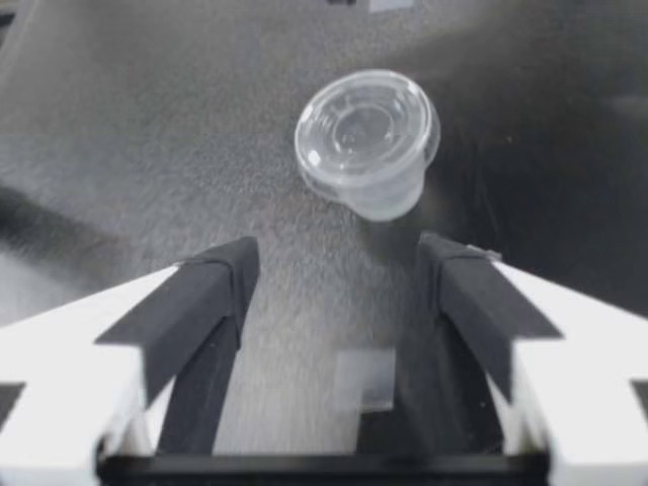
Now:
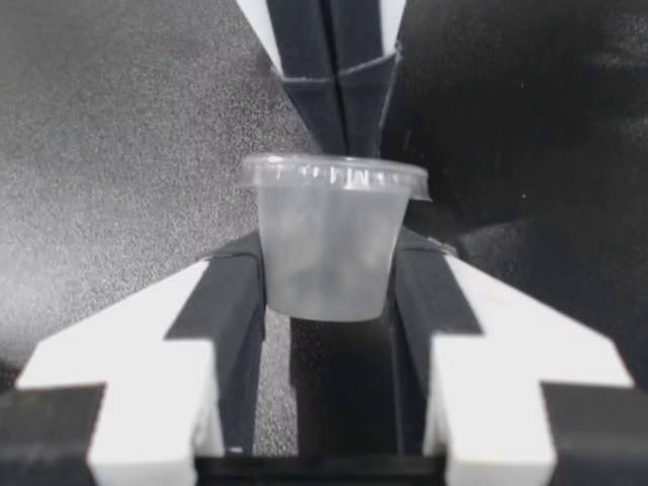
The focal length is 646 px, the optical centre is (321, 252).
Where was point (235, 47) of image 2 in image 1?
[324, 45]
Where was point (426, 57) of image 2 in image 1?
[461, 64]
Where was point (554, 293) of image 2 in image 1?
[527, 214]
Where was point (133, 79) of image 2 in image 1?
[243, 59]
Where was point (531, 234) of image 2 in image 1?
[517, 178]
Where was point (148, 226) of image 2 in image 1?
[240, 154]
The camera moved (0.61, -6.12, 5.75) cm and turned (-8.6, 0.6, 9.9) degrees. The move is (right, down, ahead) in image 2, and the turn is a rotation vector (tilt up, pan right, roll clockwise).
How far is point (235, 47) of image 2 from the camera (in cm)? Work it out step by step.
In image 1: (324, 45)
Lens distortion: small
Corrected for the turn = (324, 45) rotated by (8.6, -0.6, -9.9) degrees = (271, -64)
Disparity in y = -64 − 47 = -111 px
Pixels from centre = -64 − 252 = -316 px
Depth = (focal length × move down − pixels from centre × move ahead) / disparity = (646 × (-6.12) − (-316) × 5.75) / (-111) = (-3953.52 − (-1817)) / (-111) = -2136.52 / (-111) = 19.2 cm
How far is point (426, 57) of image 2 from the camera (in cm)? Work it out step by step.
In image 1: (461, 64)
Lens distortion: small
Corrected for the turn = (461, 64) rotated by (8.6, -0.6, -9.9) degrees = (417, -68)
Disparity in y = -68 − 57 = -125 px
Pixels from centre = -68 − 252 = -320 px
Depth = (focal length × move down − pixels from centre × move ahead) / disparity = (646 × (-6.12) − (-320) × 5.75) / (-125) = (-3953.52 − (-1840)) / (-125) = -2113.52 / (-125) = 16.9 cm
